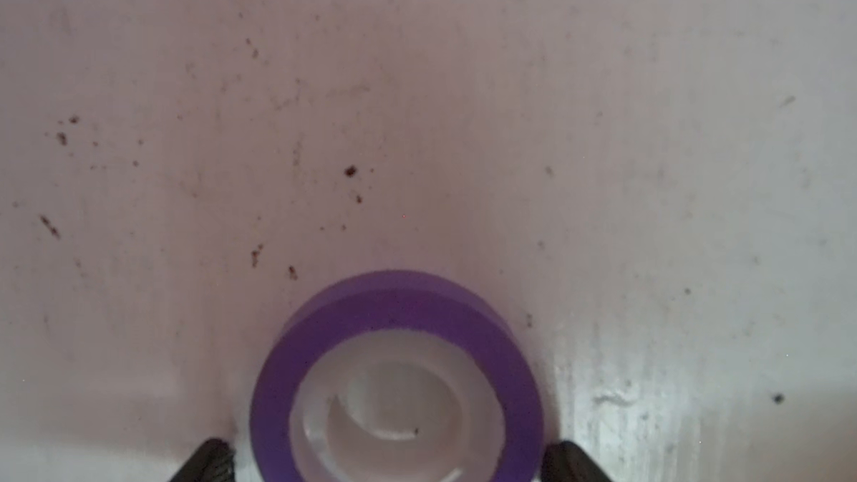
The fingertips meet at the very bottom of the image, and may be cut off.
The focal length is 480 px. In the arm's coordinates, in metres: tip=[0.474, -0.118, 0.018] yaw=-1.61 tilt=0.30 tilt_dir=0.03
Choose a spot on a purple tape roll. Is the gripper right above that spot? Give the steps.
Purple tape roll: pixel (394, 298)
Spot straight below the gripper: (382, 459)
Offset right in the picture ≈ 0.002 m
Offset up in the picture ≈ 0.034 m
Picture right, in the arm's axes = (cos(yaw), sin(yaw)) = (cos(-1.61), sin(-1.61)) = (-0.039, -0.999)
Picture up, in the arm's axes = (-sin(yaw), cos(yaw)) = (0.999, -0.039)
Move = offset right × picture right + offset up × picture up = 0.002 × (-0.039, -0.999) + 0.034 × (0.999, -0.039) = (0.034, -0.003) m
New position = tip + move = (0.474, -0.118) + (0.034, -0.003) = (0.508, -0.121) m
Length of the move = √(0.034² + (-0.003)²) = 0.034 m
Lined up (within 0.02 m)? 0.034 ≥ 0.02, so no
